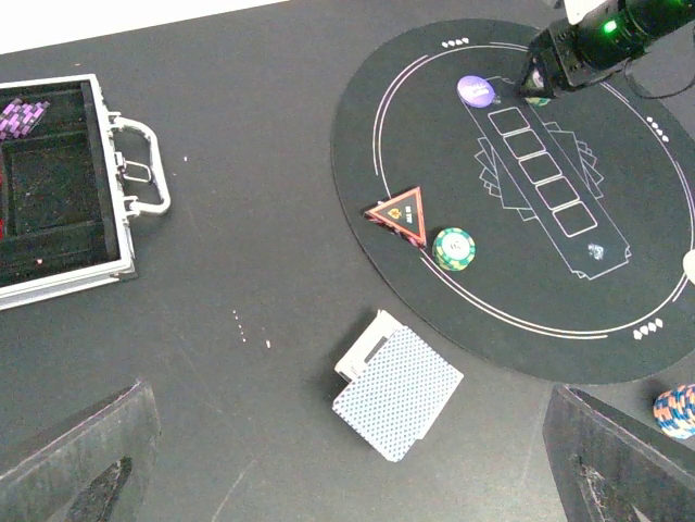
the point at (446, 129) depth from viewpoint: 49 cm
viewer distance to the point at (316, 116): 47 cm
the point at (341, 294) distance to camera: 39 cm
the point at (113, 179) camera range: 36 cm
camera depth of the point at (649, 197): 50 cm
